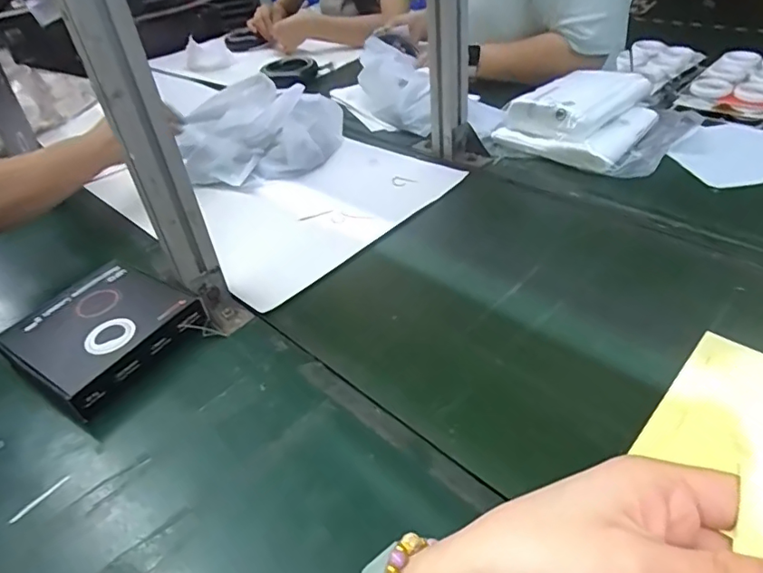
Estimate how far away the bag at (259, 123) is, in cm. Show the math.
Edges: (177, 142), (342, 113)
Actual span ≈ 30.0 cm
Span in the image = sqrt((342 - 177)^2 + (142 - 113)^2) = 168 px
Focal length ≈ 530 px
Distance = focal length * actual span / span in the image = 530 * 30.0 / 168 = 94.6 cm
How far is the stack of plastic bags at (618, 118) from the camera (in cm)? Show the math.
Edges: (492, 138), (702, 118)
Actual span ≈ 32.2 cm
Span in the image = sqrt((702 - 492)^2 + (138 - 118)^2) = 211 px
Distance = focal length * actual span / span in the image = 530 * 32.2 / 211 = 80.9 cm
